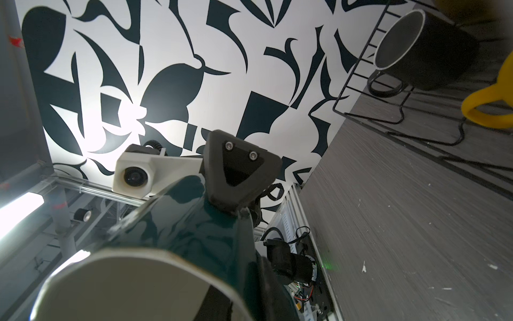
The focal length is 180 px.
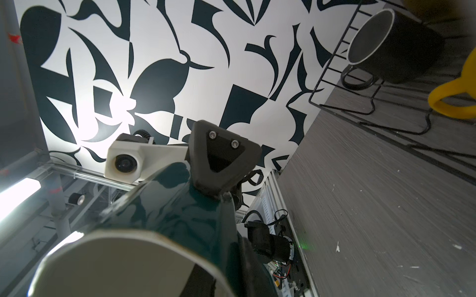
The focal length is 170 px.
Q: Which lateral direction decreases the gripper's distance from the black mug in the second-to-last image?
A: right
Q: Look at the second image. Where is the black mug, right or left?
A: right
